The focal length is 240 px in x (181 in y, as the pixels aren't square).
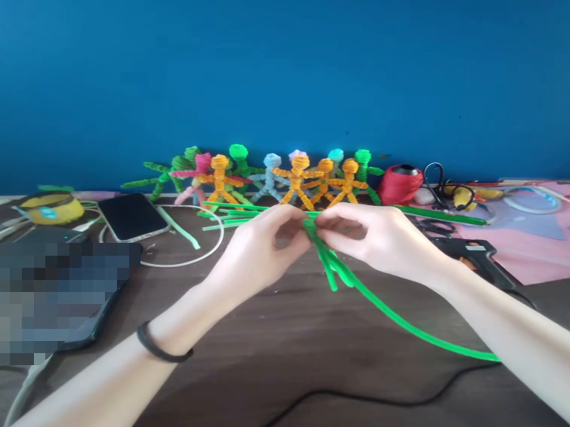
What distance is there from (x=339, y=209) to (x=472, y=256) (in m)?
0.256

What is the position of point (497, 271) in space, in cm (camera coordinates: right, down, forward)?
(27.9, 10.1, 29.4)

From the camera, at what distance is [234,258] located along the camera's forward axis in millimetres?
196

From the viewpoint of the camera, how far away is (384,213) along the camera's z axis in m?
0.185

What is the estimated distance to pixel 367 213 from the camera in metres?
0.190

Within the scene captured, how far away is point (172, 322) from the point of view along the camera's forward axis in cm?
18.1

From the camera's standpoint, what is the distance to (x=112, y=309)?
28.8 centimetres

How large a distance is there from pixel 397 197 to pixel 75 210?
53.9 centimetres

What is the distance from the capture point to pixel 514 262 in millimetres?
320

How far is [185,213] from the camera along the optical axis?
44.1 centimetres

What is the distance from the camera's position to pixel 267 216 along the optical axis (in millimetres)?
202

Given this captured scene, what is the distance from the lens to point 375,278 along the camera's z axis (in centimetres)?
27.1

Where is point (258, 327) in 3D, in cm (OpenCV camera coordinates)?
(-2.8, 16.5, 26.7)

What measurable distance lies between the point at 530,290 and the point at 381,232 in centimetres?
28.5

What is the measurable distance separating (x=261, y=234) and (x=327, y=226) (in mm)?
73

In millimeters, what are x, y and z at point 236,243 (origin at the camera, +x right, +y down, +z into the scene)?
(-39, 33, 201)

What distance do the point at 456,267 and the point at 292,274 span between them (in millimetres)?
196

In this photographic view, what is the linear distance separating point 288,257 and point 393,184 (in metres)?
0.300
